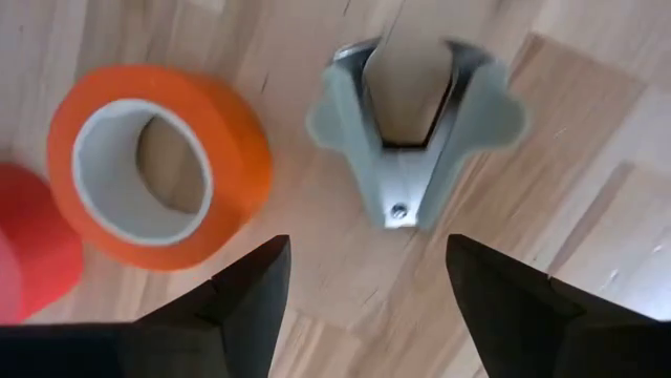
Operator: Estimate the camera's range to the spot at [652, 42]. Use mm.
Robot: Maybe 99mm.
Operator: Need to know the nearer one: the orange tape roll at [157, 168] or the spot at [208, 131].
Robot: I'd say the spot at [208, 131].
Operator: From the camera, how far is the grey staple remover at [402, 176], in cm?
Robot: Somewhere near 9.8cm.
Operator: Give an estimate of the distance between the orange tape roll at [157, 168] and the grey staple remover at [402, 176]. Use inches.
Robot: Around 3.5in.
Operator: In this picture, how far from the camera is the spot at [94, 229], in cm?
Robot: Close to 10.5cm.
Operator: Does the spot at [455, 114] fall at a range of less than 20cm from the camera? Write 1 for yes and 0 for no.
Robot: 1
